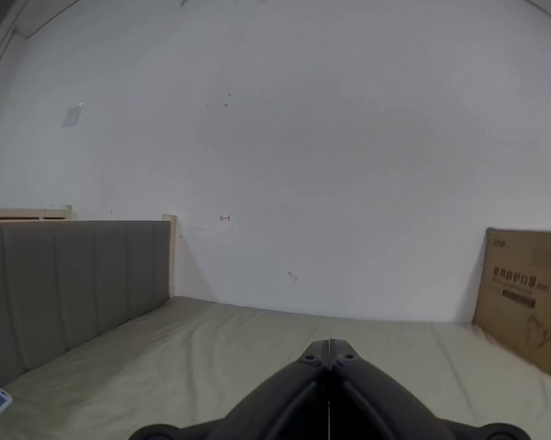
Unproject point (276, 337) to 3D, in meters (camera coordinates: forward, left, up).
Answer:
(0.811, 0.007, -0.404)

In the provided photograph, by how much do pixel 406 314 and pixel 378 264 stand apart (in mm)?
286

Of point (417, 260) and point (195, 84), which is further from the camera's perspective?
point (195, 84)

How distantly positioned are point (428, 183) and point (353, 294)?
0.619m

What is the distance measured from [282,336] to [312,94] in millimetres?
1043

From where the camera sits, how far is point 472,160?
0.943m

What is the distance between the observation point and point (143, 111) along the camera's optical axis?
1.252m

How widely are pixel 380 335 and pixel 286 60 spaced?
133.4 centimetres

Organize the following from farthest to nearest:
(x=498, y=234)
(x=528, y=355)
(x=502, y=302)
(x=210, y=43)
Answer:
(x=210, y=43), (x=498, y=234), (x=502, y=302), (x=528, y=355)

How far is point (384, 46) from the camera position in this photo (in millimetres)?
1029

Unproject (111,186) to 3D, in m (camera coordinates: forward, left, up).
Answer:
(1.276, 0.955, 0.202)

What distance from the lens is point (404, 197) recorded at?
3.305ft

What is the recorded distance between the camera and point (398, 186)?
1.013 m

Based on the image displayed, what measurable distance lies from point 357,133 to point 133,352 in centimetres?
118.3

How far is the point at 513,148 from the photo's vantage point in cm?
88.7

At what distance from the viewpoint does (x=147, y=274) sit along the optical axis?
952mm

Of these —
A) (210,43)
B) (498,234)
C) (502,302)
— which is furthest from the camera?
(210,43)

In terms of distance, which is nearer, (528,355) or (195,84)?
(528,355)

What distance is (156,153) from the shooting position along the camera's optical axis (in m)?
1.222

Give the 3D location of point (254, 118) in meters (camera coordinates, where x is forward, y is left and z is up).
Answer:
(1.131, 0.111, 0.478)

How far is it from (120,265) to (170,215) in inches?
17.30

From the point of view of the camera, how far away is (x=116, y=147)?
1278mm

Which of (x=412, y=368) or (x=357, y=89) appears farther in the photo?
(x=357, y=89)
